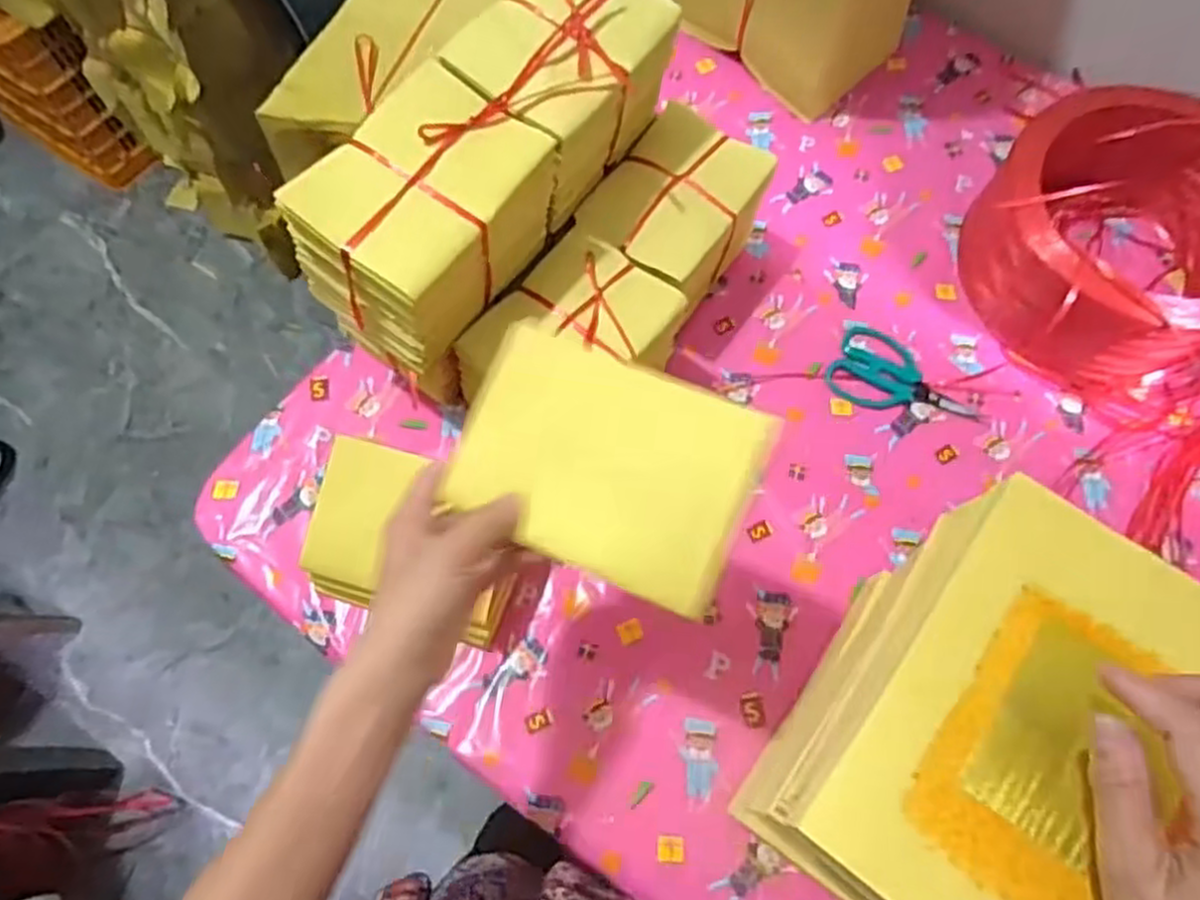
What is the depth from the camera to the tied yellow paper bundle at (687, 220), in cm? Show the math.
Edges: (733, 139), (637, 265)
Real size parallel to the image plane: about 15.7 cm
Apparent size = sqrt((733 - 637)^2 + (265 - 139)^2) = 158 px
Focal length: about 750 px
Distance from the camera = focal length * real size / apparent size = 750 * 15.7 / 158 = 74.5 cm
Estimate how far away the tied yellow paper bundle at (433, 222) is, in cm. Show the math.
Edges: (510, 117), (358, 345)
Real size parallel to the image plane: about 21.0 cm
Apparent size = sqrt((510 - 358)^2 + (345 - 117)^2) = 274 px
Distance from the camera = focal length * real size / apparent size = 750 * 21.0 / 274 = 57.5 cm
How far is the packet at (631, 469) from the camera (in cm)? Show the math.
Edges: (468, 411), (741, 519)
Real size parallel to the image plane: about 16.5 cm
Apparent size = sqrt((741 - 468)^2 + (519 - 411)^2) = 294 px
Distance from the camera = focal length * real size / apparent size = 750 * 16.5 / 294 = 42.1 cm
